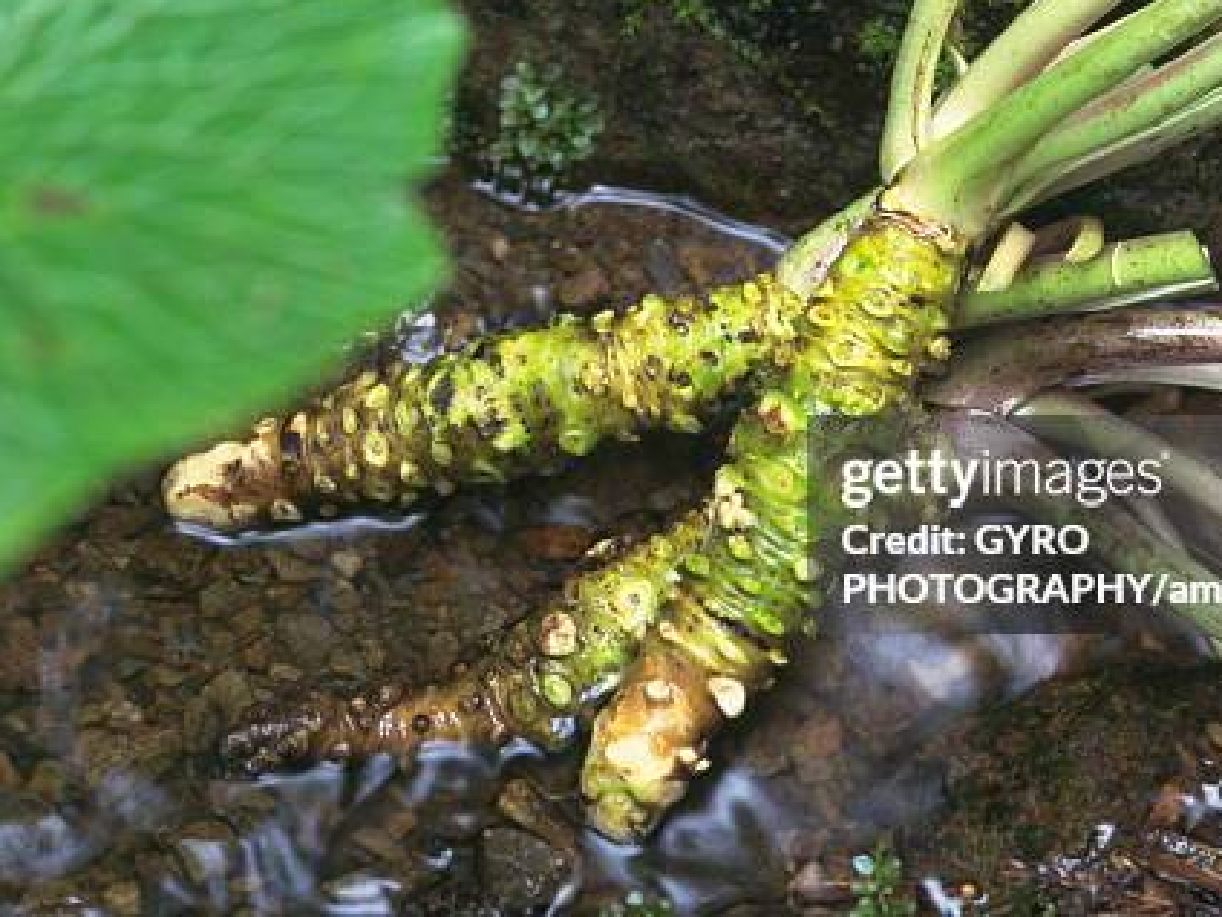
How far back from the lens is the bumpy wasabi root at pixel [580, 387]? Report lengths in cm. 57.5 cm
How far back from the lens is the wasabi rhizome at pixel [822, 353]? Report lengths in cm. 55.3 cm
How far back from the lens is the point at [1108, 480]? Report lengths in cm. 60.0 cm
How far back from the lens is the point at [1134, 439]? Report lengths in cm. 60.0 cm
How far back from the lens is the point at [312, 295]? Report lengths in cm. 40.3 cm
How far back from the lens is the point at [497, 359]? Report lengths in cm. 57.9 cm
